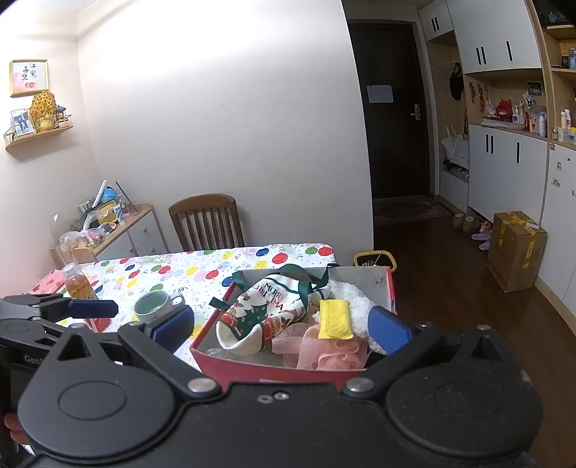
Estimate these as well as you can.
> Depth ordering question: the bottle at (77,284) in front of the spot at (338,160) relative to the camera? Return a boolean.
true
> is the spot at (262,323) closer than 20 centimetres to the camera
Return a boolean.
false
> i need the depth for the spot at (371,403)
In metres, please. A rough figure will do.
0.05 metres
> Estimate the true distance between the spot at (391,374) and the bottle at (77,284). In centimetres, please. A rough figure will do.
65 centimetres
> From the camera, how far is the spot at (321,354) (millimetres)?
304 millimetres
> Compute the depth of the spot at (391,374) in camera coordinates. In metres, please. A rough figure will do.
0.06 metres
